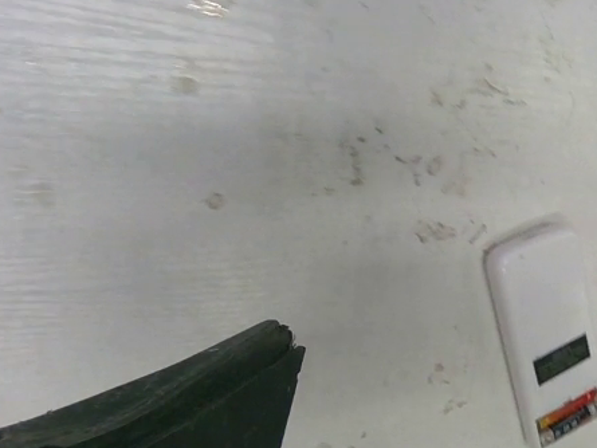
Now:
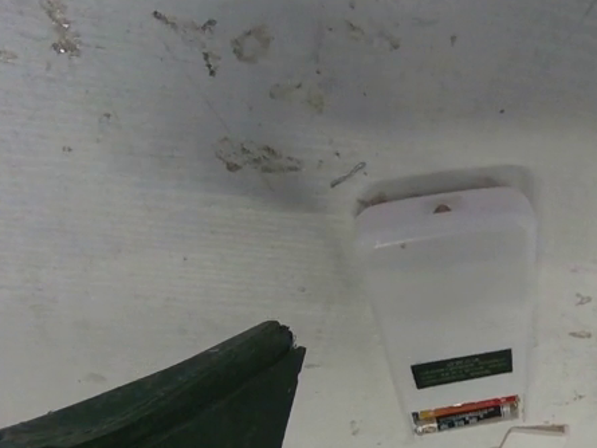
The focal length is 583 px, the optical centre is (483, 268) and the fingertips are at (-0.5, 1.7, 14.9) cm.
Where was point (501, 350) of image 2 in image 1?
[580, 336]
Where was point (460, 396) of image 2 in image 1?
[564, 391]
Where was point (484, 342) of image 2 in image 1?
[571, 332]
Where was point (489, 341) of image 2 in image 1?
[572, 331]
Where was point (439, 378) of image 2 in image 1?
[550, 372]
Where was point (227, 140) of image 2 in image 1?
[421, 222]
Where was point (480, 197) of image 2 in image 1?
[546, 229]
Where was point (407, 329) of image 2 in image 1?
[528, 327]
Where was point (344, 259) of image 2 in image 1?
[477, 298]
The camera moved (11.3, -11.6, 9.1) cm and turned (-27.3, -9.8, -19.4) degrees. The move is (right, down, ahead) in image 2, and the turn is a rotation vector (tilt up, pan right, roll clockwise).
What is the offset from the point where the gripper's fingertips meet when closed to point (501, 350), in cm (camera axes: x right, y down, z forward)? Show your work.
Match in image 1: (580, 336)
Lens distortion: small
Corrected for the turn = (580, 336) rotated by (27.3, 9.8, 19.4) degrees = (712, 101)
Disparity in y = 101 − 350 = -249 px
Pixels from centre = 101 − 268 = -167 px
Depth = (focal length × move down − pixels from centre × move ahead) ÷ disparity = (583 × (-11.6) − (-167) × 9.1) ÷ (-249) = (-6762.8 − (-1519.7)) ÷ (-249) = -5243.1 ÷ (-249) = 21.1 cm
Right of the camera = (x − centre x) × depth ÷ focal length = (501 − 483) × 21.1 ÷ 583 = 0.7 cm
Down from the camera = (y − centre y) × depth ÷ focal length = (350 − 268) × 21.1 ÷ 583 = 3.0 cm
From the fingertips = (right, down, depth) − fingertips = (0.7, 3.0, 21.1) − (-0.5, 1.7, 14.9) = (1.2, 1.3, 6.2) cm
Is that point where the fingertips would close? no
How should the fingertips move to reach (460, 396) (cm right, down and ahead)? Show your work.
Match in image 1: (564, 391)
Lens distortion: small
Corrected for the turn = (564, 391) rotated by (27.3, 9.8, 19.4) degrees = (670, 151)
Disparity in y = 151 − 396 = -245 px
Pixels from centre = 151 − 268 = -117 px
Depth = (focal length × move down − pixels from centre × move ahead) ÷ disparity = (583 × (-11.6) − (-117) × 9.1) ÷ (-245) = (-6762.8 − (-1064.7)) ÷ (-245) = -5698.1 ÷ (-245) = 23.3 cm
Right of the camera = (x − centre x) × depth ÷ focal length = (460 − 483) × 23.3 ÷ 583 = -0.9 cm
Down from the camera = (y − centre y) × depth ÷ focal length = (396 − 268) × 23.3 ÷ 583 = 5.1 cm
From the fingertips = (right, down, depth) − fingertips = (-0.9, 5.1, 23.3) − (-0.5, 1.7, 14.9) = (-0.4, 3.4, 8.4) cm
Is that point where the fingertips would close? no
